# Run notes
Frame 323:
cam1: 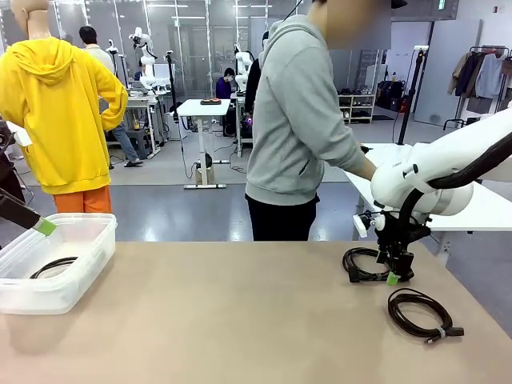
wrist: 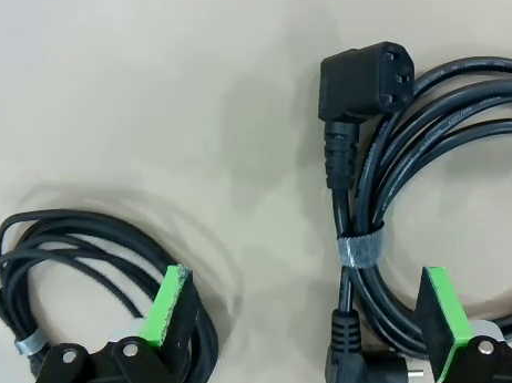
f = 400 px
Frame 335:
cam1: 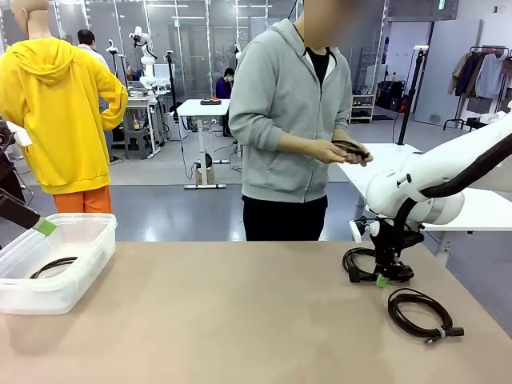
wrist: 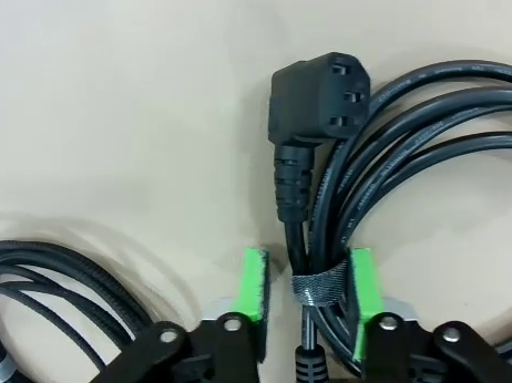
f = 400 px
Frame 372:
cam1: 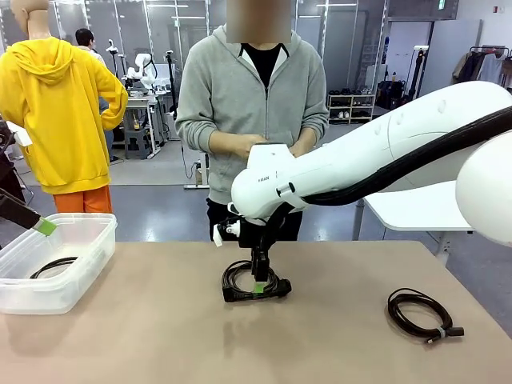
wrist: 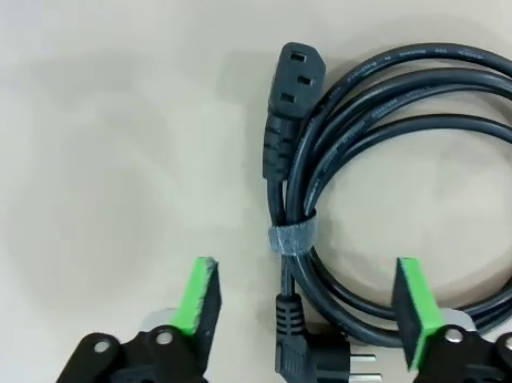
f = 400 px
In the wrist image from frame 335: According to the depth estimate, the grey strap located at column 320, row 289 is 0.138 meters from the camera.
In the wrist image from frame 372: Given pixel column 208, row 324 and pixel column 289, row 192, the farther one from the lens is pixel column 289, row 192.
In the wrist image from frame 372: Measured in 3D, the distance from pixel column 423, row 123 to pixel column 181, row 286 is 0.150 meters.
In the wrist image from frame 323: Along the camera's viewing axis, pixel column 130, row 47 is 0.160 meters out.
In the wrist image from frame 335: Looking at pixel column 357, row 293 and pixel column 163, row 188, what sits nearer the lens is pixel column 357, row 293.
